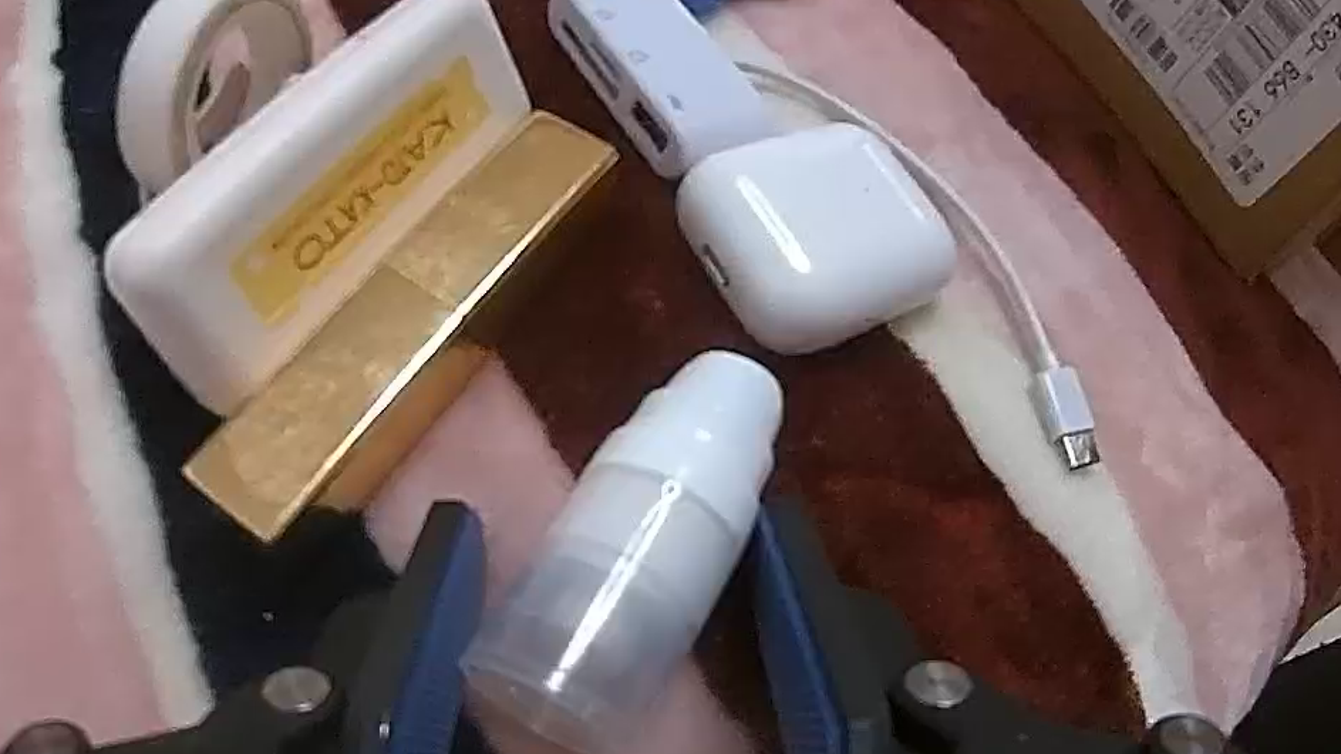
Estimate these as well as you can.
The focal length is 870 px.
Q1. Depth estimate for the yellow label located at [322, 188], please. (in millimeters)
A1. 130 millimeters

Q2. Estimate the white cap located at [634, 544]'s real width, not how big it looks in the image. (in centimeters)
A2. 2.4 centimeters

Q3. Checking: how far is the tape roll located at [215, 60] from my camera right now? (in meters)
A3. 0.127 meters

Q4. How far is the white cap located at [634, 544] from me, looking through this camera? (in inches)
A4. 4.2 inches

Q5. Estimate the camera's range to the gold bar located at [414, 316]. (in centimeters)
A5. 12.8 centimeters

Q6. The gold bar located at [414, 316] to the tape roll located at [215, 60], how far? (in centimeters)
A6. 5.4 centimeters

